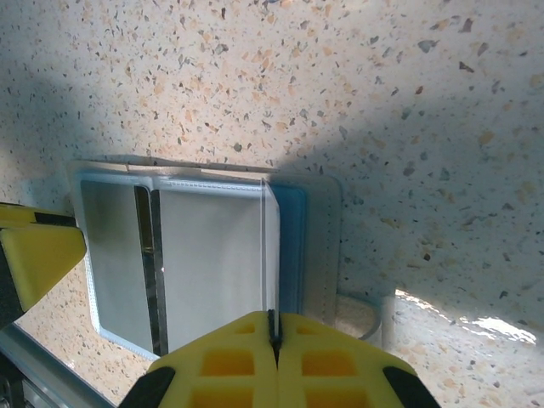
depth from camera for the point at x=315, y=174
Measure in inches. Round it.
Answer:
approximately 5 inches
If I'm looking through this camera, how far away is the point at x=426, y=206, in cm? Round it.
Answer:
approximately 10 centimeters
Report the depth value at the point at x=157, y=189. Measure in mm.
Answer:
approximately 148 millimeters
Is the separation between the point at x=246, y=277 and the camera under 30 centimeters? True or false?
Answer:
true
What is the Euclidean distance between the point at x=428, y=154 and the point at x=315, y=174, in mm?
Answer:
approximately 36 millimeters
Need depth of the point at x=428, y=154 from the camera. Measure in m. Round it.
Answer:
approximately 0.10 meters
